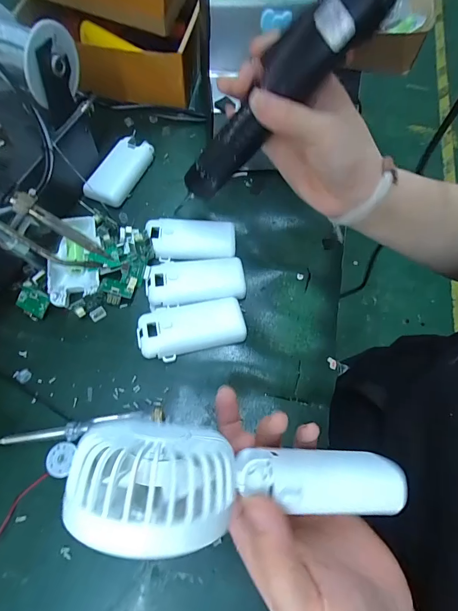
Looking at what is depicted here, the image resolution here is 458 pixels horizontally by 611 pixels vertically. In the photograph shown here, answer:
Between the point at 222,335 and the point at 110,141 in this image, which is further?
the point at 110,141

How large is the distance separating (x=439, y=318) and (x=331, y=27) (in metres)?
1.131

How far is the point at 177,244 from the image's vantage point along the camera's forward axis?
345mm

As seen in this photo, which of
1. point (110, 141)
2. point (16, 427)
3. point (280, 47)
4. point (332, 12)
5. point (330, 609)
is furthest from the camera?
point (110, 141)

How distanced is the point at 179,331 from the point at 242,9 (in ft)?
0.944

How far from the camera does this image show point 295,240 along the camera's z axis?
1.225 feet

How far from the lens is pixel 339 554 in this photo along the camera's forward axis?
0.199 m

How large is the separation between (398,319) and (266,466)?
1102 mm

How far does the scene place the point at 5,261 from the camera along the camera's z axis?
0.321 metres

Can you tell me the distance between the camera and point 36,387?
293 millimetres

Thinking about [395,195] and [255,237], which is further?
[255,237]

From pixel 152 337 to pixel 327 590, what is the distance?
0.672ft

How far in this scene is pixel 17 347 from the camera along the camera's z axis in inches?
12.01

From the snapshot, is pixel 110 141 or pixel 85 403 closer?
pixel 85 403

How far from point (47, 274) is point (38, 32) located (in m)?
0.191

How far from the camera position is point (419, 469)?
0.221m

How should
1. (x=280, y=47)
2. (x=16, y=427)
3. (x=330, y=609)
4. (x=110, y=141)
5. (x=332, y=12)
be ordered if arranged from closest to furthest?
1. (x=330, y=609)
2. (x=332, y=12)
3. (x=280, y=47)
4. (x=16, y=427)
5. (x=110, y=141)

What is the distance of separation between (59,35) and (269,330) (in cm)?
31.0

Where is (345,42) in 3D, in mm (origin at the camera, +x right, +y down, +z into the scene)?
(74, -168, 219)

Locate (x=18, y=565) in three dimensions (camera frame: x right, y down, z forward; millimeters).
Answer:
(-148, 183, 241)

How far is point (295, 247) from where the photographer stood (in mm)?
369

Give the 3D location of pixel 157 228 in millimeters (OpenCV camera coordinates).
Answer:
(-73, -78, 349)

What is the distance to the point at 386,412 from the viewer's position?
0.299 meters
